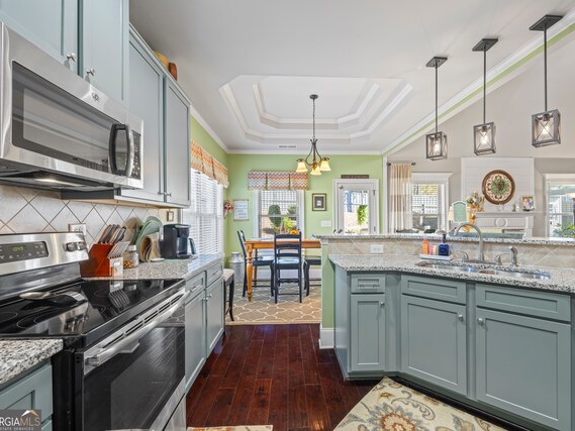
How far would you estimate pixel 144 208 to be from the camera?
263 centimetres

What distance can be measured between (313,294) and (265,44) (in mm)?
3622

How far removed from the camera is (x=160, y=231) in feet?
8.73

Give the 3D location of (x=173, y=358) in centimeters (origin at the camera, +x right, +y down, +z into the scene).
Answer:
(-60, 76, 152)

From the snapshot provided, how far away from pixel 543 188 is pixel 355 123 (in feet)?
15.6

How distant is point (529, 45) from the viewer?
229 cm

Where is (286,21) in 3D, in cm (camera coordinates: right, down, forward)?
(0, -137, 200)

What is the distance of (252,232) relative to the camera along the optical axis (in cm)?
597

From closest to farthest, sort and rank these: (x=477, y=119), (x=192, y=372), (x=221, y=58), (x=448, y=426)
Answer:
1. (x=448, y=426)
2. (x=192, y=372)
3. (x=221, y=58)
4. (x=477, y=119)

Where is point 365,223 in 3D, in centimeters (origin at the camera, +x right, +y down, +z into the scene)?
(169, 18, 602)

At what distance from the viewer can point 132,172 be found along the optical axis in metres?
1.56

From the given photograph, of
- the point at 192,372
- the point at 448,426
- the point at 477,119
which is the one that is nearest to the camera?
the point at 448,426

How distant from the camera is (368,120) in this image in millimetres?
4563

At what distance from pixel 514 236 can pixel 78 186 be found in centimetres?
306

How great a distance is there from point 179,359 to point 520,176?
24.4 feet

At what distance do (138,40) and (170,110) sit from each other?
57 centimetres

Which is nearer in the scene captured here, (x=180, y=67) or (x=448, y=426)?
(x=448, y=426)

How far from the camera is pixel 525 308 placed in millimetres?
1544

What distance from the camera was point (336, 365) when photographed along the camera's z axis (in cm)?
242

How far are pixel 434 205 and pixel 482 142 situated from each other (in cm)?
423

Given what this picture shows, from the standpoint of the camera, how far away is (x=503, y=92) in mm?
3787

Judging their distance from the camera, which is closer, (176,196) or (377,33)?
(377,33)

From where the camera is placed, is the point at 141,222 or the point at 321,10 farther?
the point at 141,222
